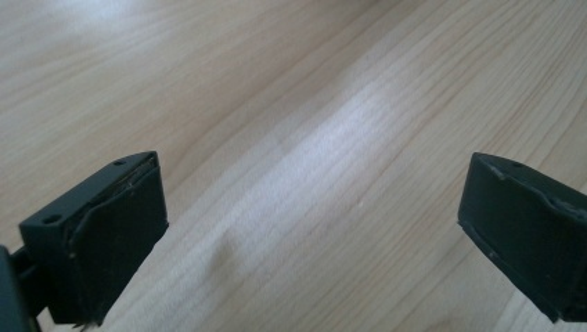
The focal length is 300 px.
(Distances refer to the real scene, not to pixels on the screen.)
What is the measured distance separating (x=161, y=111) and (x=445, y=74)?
152 millimetres

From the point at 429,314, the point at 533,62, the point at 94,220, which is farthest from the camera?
the point at 533,62

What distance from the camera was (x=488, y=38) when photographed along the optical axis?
17.1 cm

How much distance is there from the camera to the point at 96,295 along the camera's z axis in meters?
0.064

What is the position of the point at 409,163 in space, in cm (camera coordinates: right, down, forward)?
(5.3, -0.1, 13.9)

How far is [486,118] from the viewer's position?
148 millimetres

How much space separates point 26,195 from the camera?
0.138 meters

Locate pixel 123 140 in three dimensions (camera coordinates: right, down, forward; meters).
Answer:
(-0.085, -0.013, 0.149)

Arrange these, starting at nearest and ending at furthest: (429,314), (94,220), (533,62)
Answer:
(94,220) < (429,314) < (533,62)

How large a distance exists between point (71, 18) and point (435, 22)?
22.6 cm

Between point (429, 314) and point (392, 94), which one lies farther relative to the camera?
point (392, 94)

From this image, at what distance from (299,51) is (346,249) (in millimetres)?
112

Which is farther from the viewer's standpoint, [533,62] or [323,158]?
[533,62]

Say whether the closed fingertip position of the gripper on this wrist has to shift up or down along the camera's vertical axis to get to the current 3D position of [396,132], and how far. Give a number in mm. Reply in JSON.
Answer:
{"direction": "up", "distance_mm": 19}

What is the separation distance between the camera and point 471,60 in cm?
16.4

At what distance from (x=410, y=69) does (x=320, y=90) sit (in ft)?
0.167

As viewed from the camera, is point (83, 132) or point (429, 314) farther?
point (83, 132)

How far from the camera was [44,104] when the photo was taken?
0.528 feet

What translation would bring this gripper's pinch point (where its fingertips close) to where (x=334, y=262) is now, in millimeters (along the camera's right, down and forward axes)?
(7, 37, 10)

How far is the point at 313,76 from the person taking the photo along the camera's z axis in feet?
0.534

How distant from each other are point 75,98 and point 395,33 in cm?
18.3

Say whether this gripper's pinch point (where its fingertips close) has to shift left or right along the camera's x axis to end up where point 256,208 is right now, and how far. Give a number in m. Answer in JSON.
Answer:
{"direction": "left", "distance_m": 0.026}

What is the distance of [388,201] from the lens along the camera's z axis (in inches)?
5.17

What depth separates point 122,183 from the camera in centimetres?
7.4

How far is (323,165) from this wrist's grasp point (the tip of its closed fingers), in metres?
0.029

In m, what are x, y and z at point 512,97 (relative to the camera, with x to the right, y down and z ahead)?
(0.112, -0.035, 0.153)

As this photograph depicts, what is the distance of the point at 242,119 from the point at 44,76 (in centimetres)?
12.0
